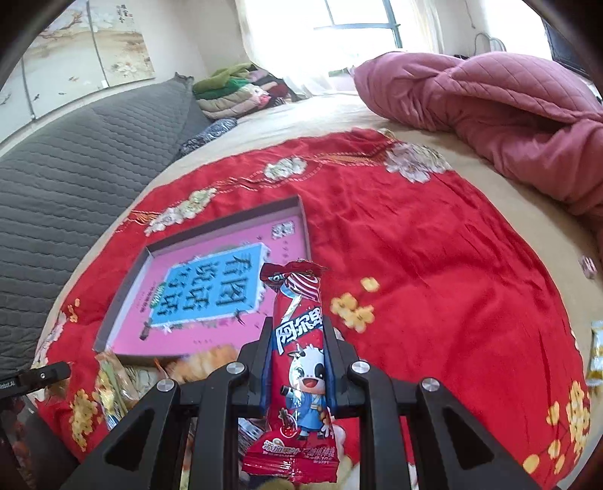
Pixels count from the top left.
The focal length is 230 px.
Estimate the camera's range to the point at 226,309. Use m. Around 0.244 m.
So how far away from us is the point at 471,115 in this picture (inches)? Around 13.9 in.
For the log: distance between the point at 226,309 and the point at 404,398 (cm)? Around 21.6 cm.
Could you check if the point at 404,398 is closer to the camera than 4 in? Yep.
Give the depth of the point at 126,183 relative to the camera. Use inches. Around 30.6 in.
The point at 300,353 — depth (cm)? Around 9.1 cm.
